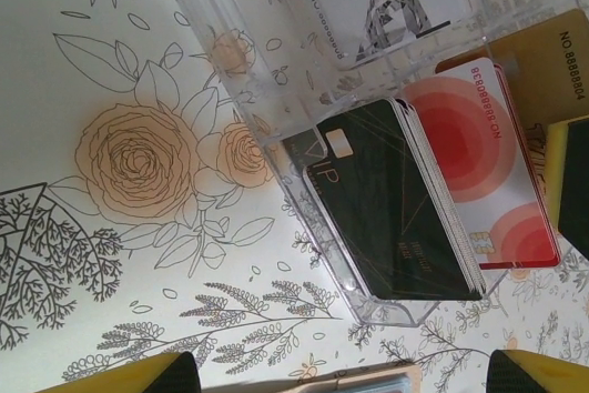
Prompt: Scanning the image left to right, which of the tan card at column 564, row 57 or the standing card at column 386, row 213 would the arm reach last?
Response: the tan card

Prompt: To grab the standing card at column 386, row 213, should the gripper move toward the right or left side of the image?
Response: right

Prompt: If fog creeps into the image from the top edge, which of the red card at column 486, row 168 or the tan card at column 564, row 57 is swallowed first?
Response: the tan card

